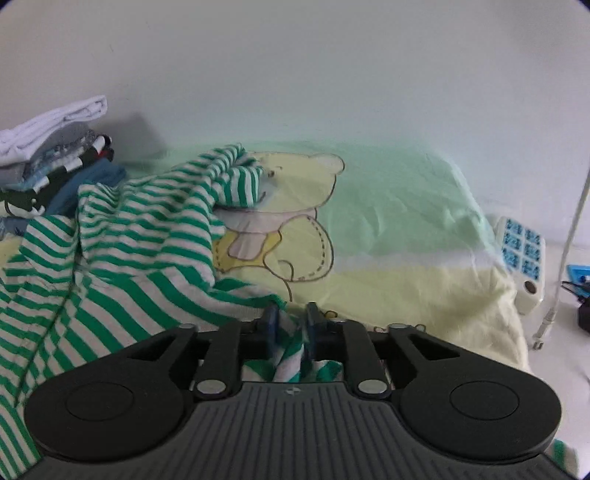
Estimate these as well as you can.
Between the surface at [199, 18] and the surface at [380, 219], the greater distance from the camera belongs to the surface at [199, 18].
The surface at [358, 274] appears at a camera distance of 187 mm.
Comparing the surface at [184, 125] and the surface at [290, 63], the more distant object is the surface at [184, 125].
Between the surface at [151, 65] and the surface at [462, 65], the nearer to the camera turns out to be the surface at [462, 65].
The distance separating the surface at [151, 65] and the surface at [462, 65] is roughly 435 mm.
